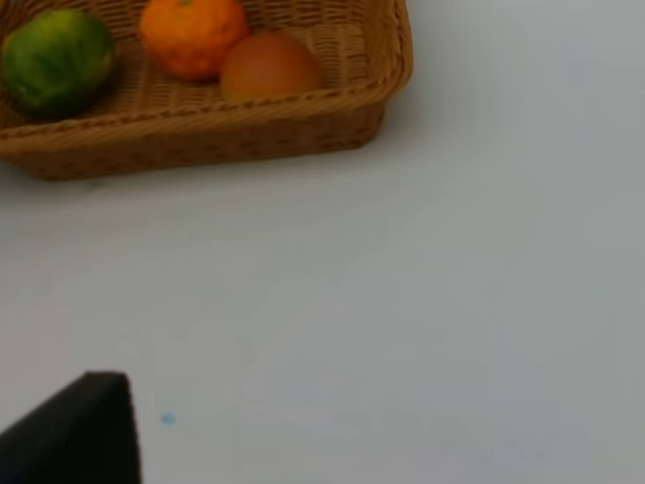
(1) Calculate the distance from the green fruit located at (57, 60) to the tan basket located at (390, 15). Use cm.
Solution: 21.8 centimeters
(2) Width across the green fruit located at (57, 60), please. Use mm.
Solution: That'd be about 77 millimeters.
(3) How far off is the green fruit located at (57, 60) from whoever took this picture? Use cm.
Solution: I'd estimate 53.2 centimeters.
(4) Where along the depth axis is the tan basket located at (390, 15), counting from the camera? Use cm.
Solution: Looks like 54.9 centimeters.
